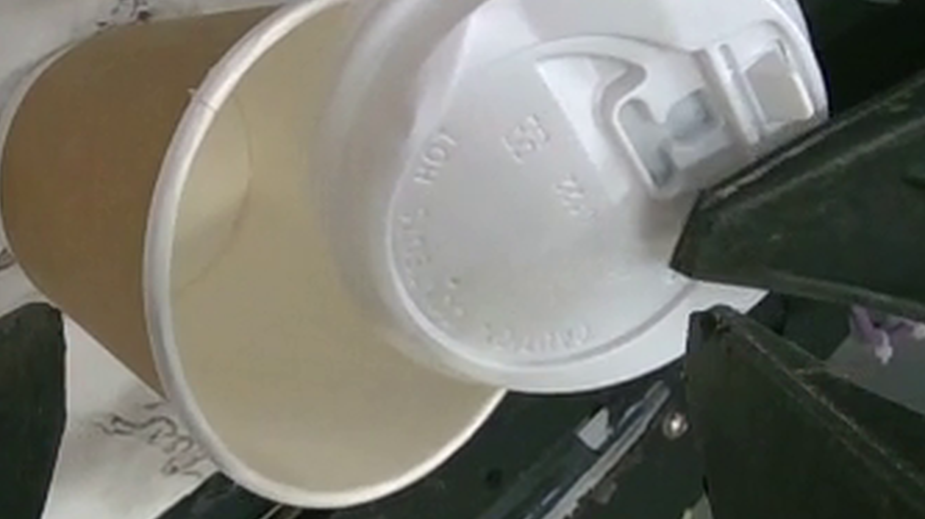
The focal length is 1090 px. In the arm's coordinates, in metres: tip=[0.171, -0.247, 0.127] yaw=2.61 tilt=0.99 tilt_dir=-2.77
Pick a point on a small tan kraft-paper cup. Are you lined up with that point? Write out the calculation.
Small tan kraft-paper cup: at (95, 212)
Spot straight below the gripper: (23, 223)
Gap right in the picture ≈ -0.015 m, after correcting for the viewing angle (in raw pixels, the point is right of the landing spot)
Gap up in the picture ≈ 0.012 m
Picture right, in the arm's axes = (cos(yaw), sin(yaw)) = (cos(2.61), sin(2.61)) = (-0.862, 0.507)
Picture up, in the arm's axes = (-sin(yaw), cos(yaw)) = (-0.507, -0.862)
Move = gap right × picture right + gap up × picture up = -0.015 × (-0.862, 0.507) + 0.012 × (-0.507, -0.862) = (0.007, -0.018) m
Target = tip + move = (0.171, -0.247) + (0.007, -0.018) = (0.178, -0.265) m
Distance to move = √(0.007² + (-0.018)²) = 0.019 m
Lined up (within 0.02 m)? 0.019 < 0.02, so yes
